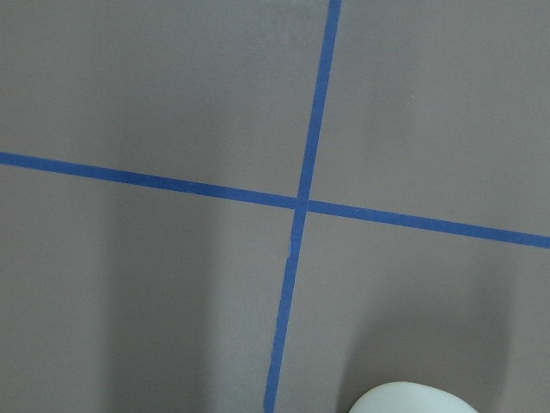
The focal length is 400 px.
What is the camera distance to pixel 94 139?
330mm

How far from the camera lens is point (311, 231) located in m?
0.340

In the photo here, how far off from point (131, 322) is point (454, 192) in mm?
299

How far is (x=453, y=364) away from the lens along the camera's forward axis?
1.151ft

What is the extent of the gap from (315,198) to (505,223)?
167mm

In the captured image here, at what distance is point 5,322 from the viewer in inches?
13.31

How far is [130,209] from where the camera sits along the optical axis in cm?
33.5

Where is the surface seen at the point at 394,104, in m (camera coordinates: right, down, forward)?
(0.099, -0.085, 0.335)

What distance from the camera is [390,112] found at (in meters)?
0.335

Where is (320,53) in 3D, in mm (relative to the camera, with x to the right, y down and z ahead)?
(37, -126, 330)

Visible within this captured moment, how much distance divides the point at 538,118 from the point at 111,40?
36.5cm

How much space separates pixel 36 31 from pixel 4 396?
311 mm

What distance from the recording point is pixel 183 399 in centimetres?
34.6

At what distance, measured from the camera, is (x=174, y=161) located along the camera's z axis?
0.333 m

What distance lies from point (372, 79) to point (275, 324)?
0.736 ft

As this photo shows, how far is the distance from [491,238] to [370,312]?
122mm

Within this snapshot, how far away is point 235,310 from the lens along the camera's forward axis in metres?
0.343

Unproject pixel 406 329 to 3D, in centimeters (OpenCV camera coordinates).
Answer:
(11.5, 10.8, 34.8)
